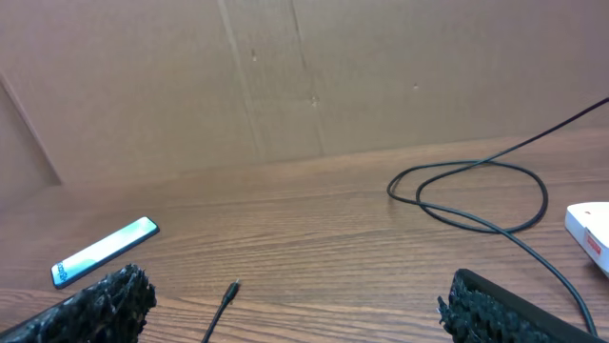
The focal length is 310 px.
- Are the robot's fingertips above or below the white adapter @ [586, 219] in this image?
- Below.
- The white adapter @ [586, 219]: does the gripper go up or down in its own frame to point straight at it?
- Down.
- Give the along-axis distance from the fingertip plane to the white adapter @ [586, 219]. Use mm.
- Approx. 172 mm.
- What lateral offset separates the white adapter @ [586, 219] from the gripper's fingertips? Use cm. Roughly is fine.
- 27 cm to the right.
